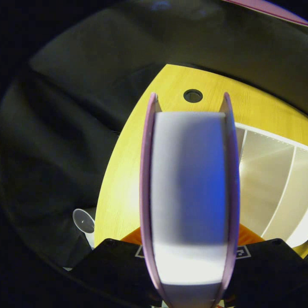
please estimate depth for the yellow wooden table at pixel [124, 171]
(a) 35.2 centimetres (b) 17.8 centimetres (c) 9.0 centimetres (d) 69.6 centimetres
(a) 35.2 centimetres
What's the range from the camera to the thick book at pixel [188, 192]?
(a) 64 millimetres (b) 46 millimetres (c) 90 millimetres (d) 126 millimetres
(c) 90 millimetres
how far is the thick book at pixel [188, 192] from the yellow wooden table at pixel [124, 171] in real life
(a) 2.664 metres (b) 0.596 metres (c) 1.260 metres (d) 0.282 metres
(d) 0.282 metres
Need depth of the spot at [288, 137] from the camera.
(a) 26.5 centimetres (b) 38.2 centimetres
(a) 26.5 centimetres
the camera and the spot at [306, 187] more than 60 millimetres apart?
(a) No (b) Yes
(b) Yes
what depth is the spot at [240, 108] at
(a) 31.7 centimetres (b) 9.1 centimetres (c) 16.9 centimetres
(a) 31.7 centimetres
